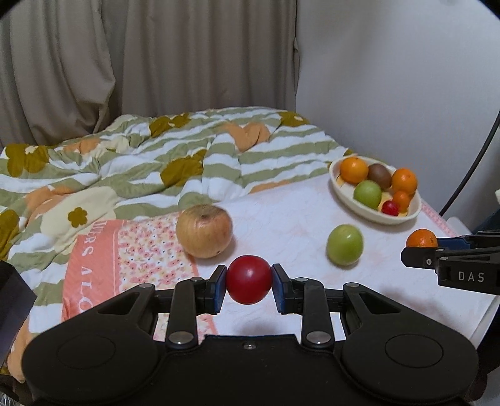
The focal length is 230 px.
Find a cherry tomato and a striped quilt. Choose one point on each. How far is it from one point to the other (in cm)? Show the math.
Cherry tomato: at (249, 278), depth ≈ 13.5 cm
Striped quilt: at (144, 166), depth ≈ 74.6 cm
Gap across the image ≈ 42.6 cm
Depth gap = 74.6 − 13.5 = 61.1 cm
Straight-line distance = √(gap across the image² + depth gap²) = √(42.6² + 61.1²) = 74.5 cm
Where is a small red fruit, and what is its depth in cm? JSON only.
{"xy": [389, 207], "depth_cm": 35.6}
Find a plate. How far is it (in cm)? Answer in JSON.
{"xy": [358, 207], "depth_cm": 34.6}
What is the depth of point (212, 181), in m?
0.648
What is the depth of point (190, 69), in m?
1.109
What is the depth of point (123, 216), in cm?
59.5
